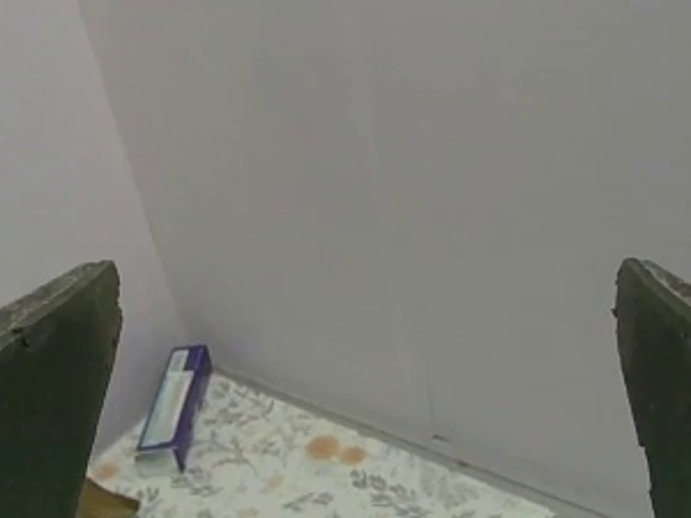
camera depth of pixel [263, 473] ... 104.1 centimeters.
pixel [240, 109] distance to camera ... 95.5 centimeters.
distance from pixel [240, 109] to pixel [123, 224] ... 27.0 centimeters.
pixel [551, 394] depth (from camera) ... 88.6 centimeters.
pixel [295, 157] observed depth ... 94.3 centimeters.
